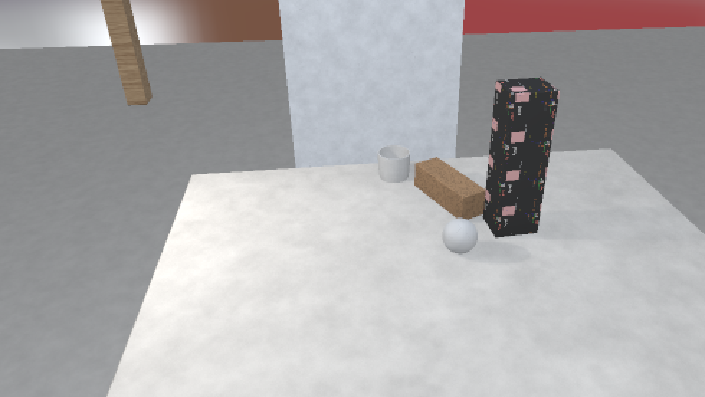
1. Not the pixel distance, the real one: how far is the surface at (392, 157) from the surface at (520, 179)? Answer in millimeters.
approx. 286 mm
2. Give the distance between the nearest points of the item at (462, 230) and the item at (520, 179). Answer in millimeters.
approx. 39 mm
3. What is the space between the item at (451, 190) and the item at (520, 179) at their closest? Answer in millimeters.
approx. 8 mm
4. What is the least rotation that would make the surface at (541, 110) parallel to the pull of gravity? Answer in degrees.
approx. 0 degrees
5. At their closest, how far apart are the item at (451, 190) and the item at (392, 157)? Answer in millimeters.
approx. 22 mm
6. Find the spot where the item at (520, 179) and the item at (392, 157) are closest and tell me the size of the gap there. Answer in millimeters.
approx. 166 mm
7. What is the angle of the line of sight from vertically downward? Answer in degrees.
approx. 59 degrees
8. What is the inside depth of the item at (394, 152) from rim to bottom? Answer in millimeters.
approx. 44 mm
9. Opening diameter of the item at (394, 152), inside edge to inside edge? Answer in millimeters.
approx. 53 mm
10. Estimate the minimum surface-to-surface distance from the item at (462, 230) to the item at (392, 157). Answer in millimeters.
approx. 185 mm
